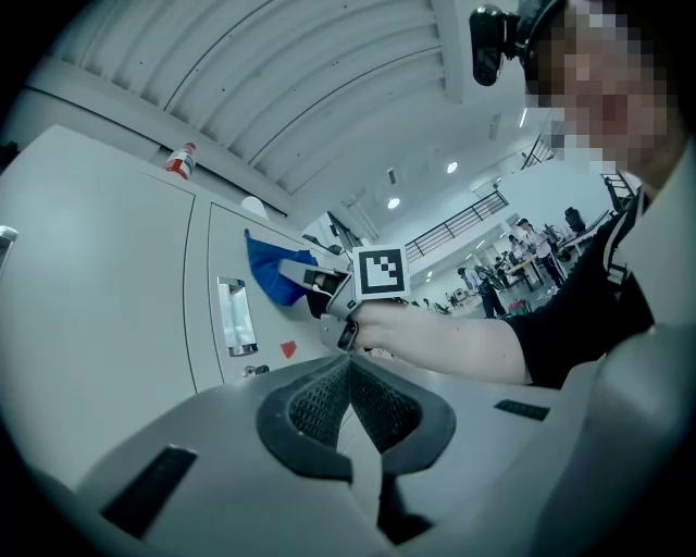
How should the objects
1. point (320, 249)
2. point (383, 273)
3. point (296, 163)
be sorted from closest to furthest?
point (383, 273) < point (320, 249) < point (296, 163)

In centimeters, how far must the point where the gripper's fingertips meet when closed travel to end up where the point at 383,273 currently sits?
10.3

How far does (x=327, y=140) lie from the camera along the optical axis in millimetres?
1102

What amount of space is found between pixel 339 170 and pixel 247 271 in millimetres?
1421

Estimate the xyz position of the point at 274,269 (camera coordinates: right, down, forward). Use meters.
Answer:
(-0.116, -0.012, 0.245)

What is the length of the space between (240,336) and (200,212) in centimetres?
20.1

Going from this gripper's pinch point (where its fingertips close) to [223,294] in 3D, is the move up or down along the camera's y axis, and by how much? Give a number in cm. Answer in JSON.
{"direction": "up", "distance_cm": 3.0}

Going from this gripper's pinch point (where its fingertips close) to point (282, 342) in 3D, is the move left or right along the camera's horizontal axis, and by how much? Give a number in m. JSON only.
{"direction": "left", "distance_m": 0.109}

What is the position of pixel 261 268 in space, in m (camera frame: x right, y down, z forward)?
(-0.139, -0.014, 0.245)

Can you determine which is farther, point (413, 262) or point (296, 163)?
point (413, 262)

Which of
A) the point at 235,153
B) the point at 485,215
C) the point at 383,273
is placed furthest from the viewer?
the point at 485,215

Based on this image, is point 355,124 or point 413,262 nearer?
point 355,124

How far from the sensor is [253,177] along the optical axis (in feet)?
3.385

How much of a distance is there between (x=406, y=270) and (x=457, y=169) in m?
6.321

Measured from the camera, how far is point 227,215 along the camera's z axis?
9.78 inches

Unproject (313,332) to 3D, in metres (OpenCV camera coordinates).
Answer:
(-0.068, 0.108, 0.306)

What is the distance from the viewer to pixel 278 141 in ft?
3.144

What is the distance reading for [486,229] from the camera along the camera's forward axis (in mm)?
4709

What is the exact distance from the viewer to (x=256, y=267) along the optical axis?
24.3cm

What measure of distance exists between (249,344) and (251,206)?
334 mm

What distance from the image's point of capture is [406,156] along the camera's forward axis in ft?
3.892

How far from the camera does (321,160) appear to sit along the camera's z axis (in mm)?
1243

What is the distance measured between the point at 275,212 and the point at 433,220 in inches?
223.37

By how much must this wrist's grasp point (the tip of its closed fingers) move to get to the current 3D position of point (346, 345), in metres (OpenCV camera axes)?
(-0.011, 0.042, 0.108)

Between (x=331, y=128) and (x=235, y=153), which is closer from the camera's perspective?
(x=235, y=153)

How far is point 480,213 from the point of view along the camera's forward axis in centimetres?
487.3

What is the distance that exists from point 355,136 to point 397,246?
1472 mm
